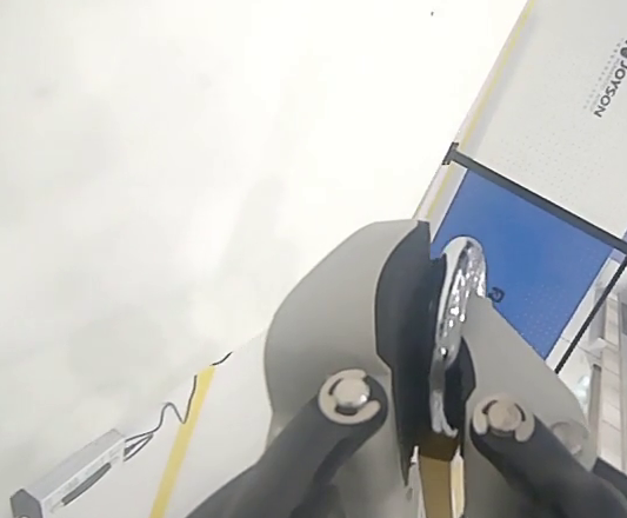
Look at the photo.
What's the depth to point (521, 125) in cm? A rough figure will do. Write numbers in words.
Answer: Two hundred eighty-six centimetres
Say which is more distant from the camera: point (613, 372) or point (364, 164).
Answer: Point (613, 372)
whats closer to the camera point (600, 303) or point (152, 466)
Answer: Point (152, 466)
distance from camera to point (255, 62) in cm? A rough figure will do. Write numbers in words.
Answer: Twenty-six centimetres
How far into the scene is point (22, 179), counting from the camera in cm? A rough figure will do. Write numbers in words.
Answer: Nineteen centimetres
How far is point (364, 164) away from point (521, 125) in cm? A rough figure will do. Write numbers in words.
Answer: Two hundred seventy-two centimetres
